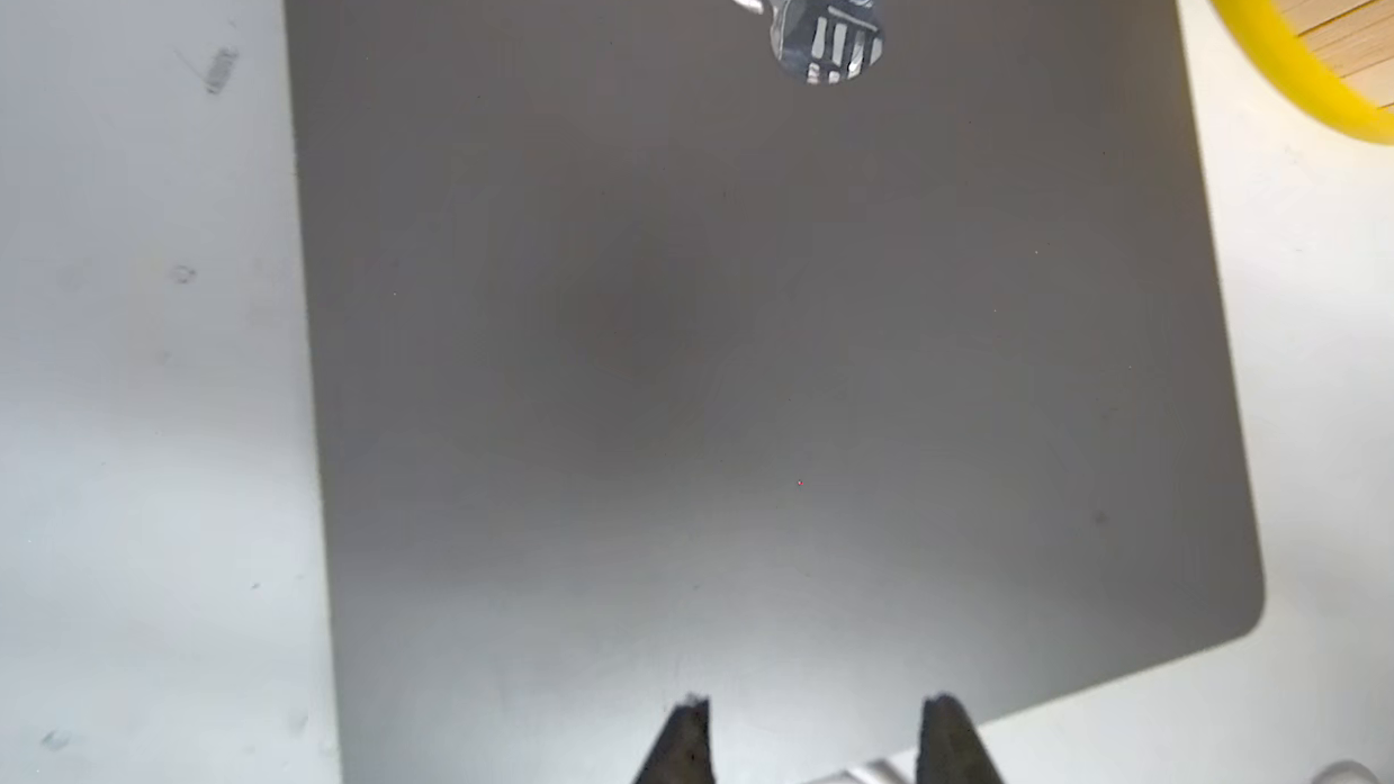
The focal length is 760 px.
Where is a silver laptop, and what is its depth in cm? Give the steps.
Pixel: (779, 421)
Edges: (308, 280), (1205, 214)
Size in the image = √((1205 - 308)² + (280 - 214)²) = 899 px
Actual size ≈ 20.8 cm
Distance = focal length · actual size / size in the image = 760 · 20.8 / 899 = 17.6 cm
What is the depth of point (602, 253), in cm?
15.3
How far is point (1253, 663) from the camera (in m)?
0.209
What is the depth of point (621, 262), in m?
0.155
